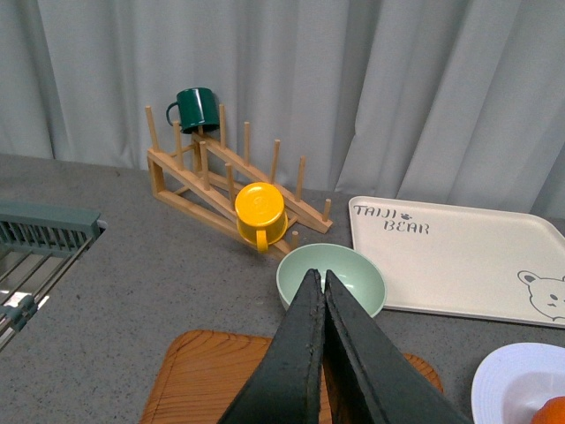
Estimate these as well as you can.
Question: Pick the farther one: the wooden board at (207, 375) or the surface at (345, 320).
Answer: Comparing the wooden board at (207, 375) with the surface at (345, 320), the object at greater depth is the wooden board at (207, 375).

Question: Along the viewing direction, how far away is the surface at (330, 22)?
Answer: From the lens, the surface at (330, 22) is about 0.546 m away.

Question: Can you see whether the surface at (107, 349) or the surface at (405, 47) is farther from the camera?
Answer: Comparing the surface at (405, 47) and the surface at (107, 349), the more distant object is the surface at (405, 47).

Question: Tell me if the surface at (293, 132) is beyond 1 m from the camera.
Answer: no

Question: depth of the surface at (64, 202)
Answer: Along the camera's viewing axis, the surface at (64, 202) is 0.638 m out.

Question: From the camera, how far is the surface at (549, 72)?
Answer: In this image, the depth of the surface at (549, 72) is roughly 0.555 m.

Question: The wooden board at (207, 375) is how far from the surface at (293, 132)?
Answer: The real-world distance between the surface at (293, 132) and the wooden board at (207, 375) is approximately 0.446 m.

